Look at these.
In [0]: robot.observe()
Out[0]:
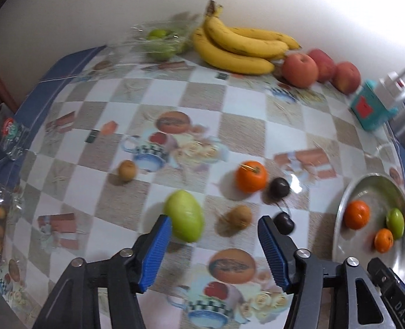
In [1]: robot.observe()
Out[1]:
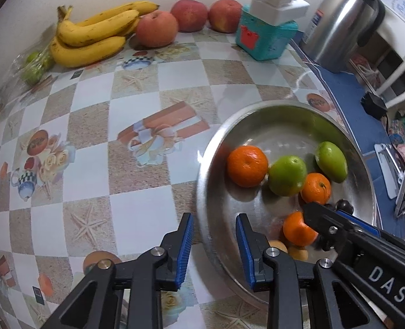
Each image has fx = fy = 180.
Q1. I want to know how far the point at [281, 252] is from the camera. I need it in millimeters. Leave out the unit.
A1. 71

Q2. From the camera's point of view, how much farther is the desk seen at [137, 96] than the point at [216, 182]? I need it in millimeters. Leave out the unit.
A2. 46

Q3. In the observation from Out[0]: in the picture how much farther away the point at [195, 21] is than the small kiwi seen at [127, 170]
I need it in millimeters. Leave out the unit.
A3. 132

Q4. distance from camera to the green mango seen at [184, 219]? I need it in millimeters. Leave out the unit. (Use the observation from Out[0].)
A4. 155

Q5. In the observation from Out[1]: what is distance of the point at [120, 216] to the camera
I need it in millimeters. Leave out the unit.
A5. 156

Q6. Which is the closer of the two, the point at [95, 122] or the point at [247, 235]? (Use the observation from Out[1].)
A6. point at [247, 235]

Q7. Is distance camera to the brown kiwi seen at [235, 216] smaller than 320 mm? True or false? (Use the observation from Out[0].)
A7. True

